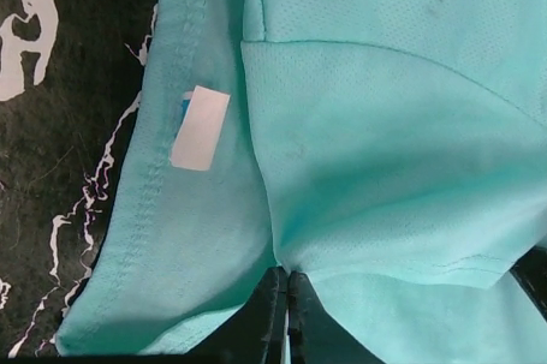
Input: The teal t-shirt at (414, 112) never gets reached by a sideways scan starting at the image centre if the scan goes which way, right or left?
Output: Left
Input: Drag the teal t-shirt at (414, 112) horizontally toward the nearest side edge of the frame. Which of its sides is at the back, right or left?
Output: Left
